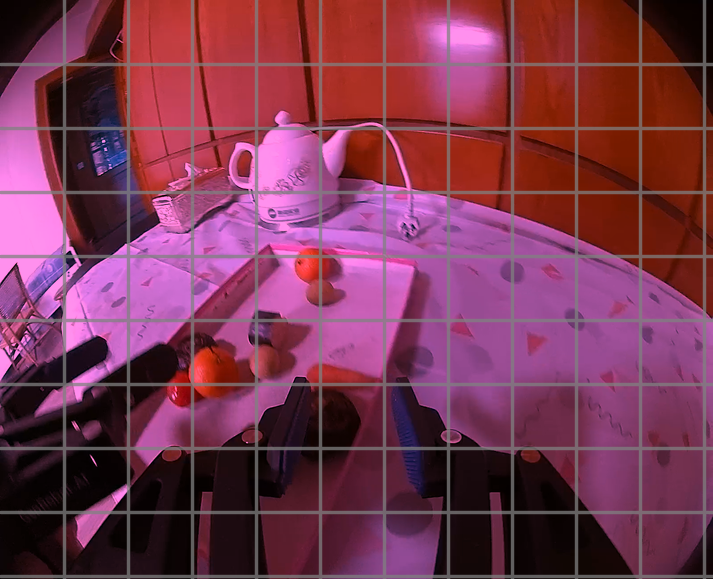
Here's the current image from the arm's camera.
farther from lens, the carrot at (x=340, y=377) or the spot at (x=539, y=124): spot at (x=539, y=124)
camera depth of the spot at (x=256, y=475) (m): 0.063
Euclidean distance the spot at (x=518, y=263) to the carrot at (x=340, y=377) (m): 0.252
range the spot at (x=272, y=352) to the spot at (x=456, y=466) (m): 0.171
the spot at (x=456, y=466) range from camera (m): 0.065
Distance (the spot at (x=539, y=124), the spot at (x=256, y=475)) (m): 0.497
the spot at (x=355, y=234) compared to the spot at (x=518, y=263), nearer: spot at (x=518, y=263)
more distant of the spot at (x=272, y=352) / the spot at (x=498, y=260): spot at (x=498, y=260)
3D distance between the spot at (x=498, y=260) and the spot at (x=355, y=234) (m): 0.188
